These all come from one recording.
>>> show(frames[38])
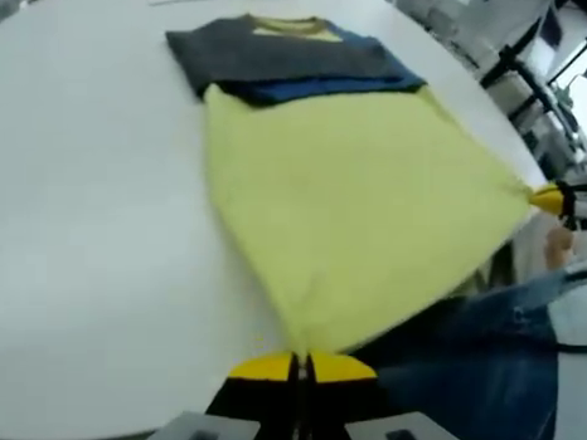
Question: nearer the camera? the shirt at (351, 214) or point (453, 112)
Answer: The shirt at (351, 214)

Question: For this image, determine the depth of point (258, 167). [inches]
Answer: 8.0 in

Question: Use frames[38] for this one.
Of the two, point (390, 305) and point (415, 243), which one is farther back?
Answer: Point (415, 243)

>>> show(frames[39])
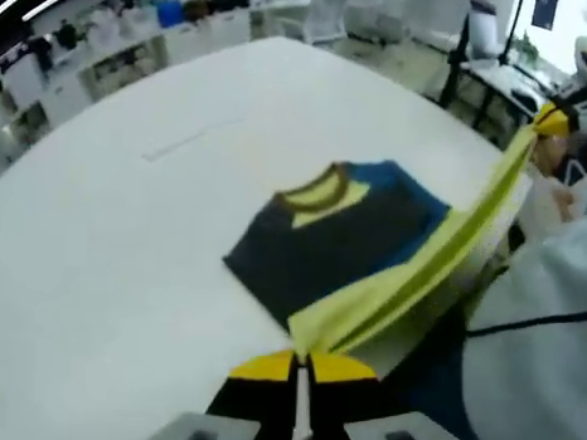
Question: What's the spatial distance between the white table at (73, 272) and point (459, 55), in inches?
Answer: 45.9 in

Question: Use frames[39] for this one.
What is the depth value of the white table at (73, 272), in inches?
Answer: 13.5 in

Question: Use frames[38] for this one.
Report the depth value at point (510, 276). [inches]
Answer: 25.4 in

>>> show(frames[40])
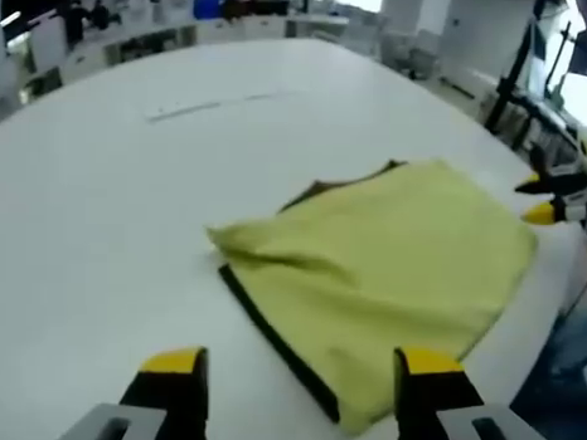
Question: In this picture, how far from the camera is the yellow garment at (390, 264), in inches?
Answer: 9.1 in

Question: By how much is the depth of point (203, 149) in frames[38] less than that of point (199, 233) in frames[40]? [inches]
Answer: 1.5 in

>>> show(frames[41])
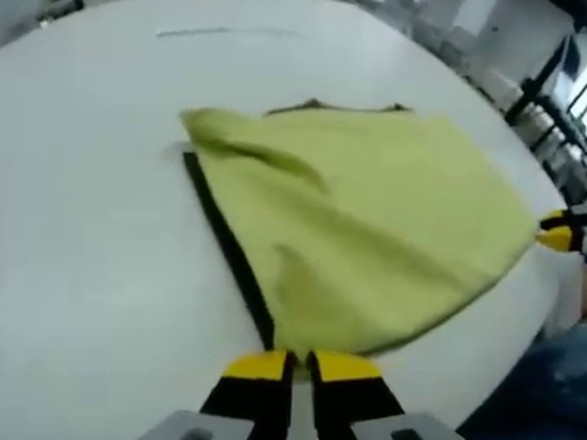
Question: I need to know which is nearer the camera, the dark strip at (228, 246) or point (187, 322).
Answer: Point (187, 322)

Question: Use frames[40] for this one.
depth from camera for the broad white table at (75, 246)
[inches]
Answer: 8.2 in

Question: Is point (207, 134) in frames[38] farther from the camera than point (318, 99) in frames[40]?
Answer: Nope

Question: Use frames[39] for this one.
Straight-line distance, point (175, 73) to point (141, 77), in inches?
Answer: 106.8 in

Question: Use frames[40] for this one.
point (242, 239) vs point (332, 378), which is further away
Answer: Point (242, 239)

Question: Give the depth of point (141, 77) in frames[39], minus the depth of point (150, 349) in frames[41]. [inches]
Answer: 100.7 in

